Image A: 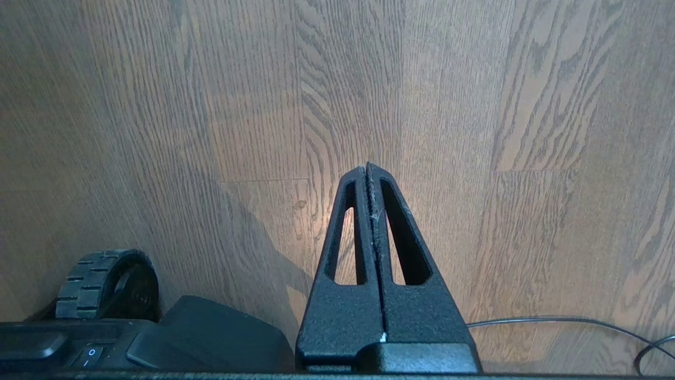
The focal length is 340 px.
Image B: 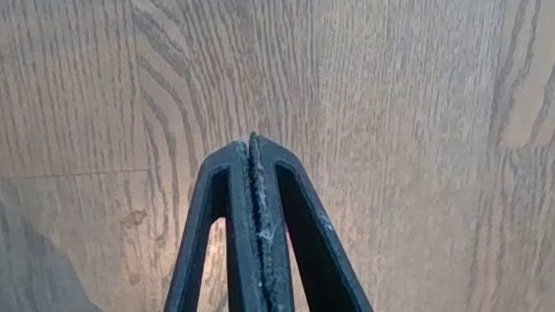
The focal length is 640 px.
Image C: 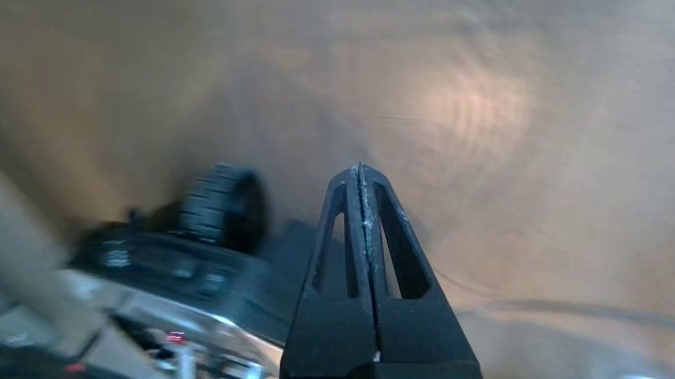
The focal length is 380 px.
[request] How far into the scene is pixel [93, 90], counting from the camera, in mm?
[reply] Roughly 570 mm from the viewpoint.
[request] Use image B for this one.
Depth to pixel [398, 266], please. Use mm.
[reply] 511 mm, roughly.
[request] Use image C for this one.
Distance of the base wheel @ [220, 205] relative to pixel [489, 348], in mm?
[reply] Straight line: 543 mm.
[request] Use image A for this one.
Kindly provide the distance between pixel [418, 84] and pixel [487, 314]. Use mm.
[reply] That's roughly 397 mm.
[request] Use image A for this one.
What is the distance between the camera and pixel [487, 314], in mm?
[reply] Its depth is about 564 mm.
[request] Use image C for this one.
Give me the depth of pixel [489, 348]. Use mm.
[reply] The camera is 682 mm from pixel [489, 348].
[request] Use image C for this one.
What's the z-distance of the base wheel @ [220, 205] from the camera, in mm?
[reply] Its depth is about 489 mm.
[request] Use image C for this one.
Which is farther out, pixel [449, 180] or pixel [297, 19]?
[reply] That's pixel [449, 180].
